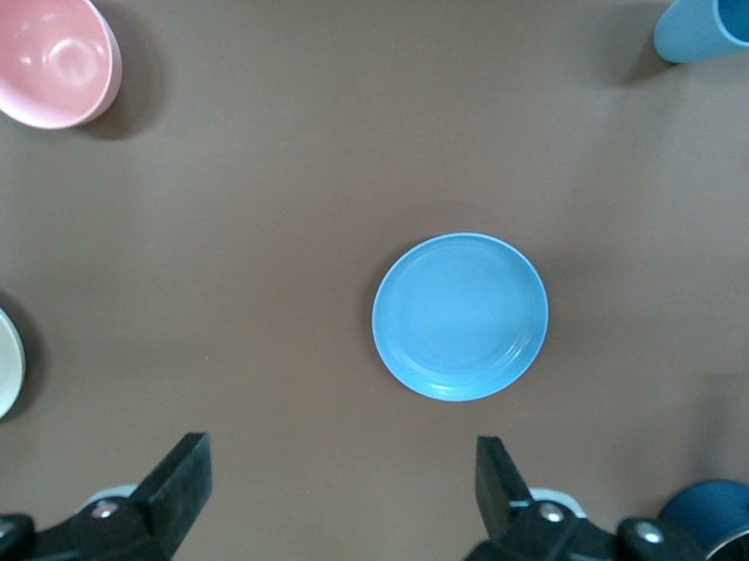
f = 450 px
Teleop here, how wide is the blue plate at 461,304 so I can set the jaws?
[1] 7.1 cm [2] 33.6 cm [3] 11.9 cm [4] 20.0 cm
[4] 20.0 cm
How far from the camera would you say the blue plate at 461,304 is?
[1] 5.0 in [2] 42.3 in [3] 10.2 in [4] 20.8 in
[4] 20.8 in
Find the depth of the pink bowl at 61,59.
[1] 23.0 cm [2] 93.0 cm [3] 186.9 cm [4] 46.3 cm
[4] 46.3 cm
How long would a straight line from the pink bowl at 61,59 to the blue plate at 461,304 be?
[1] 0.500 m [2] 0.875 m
[1] 0.500 m
